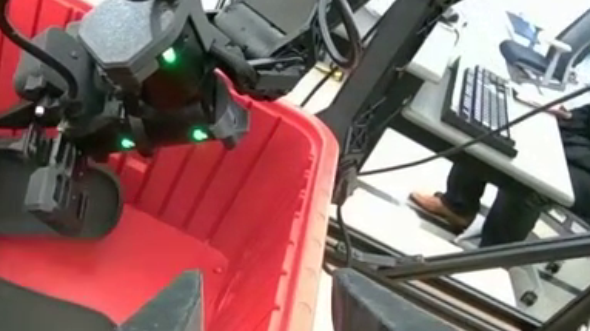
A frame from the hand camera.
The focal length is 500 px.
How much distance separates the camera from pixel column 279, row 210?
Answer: about 0.468 m
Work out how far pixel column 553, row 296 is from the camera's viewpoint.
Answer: about 2.266 m
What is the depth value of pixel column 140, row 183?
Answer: about 0.549 m
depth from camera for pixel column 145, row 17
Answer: about 0.301 m
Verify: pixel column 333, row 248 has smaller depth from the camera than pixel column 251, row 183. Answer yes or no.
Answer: no
